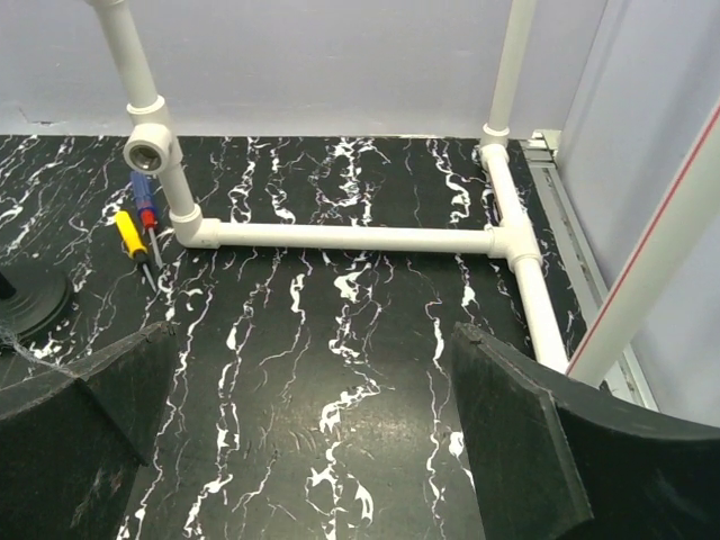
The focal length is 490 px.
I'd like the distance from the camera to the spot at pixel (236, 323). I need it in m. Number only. 0.479
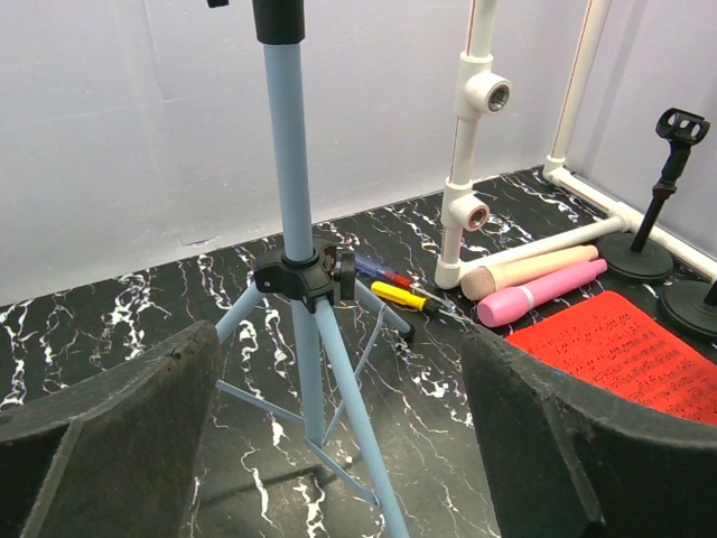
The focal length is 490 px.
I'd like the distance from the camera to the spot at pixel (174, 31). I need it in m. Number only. 0.611
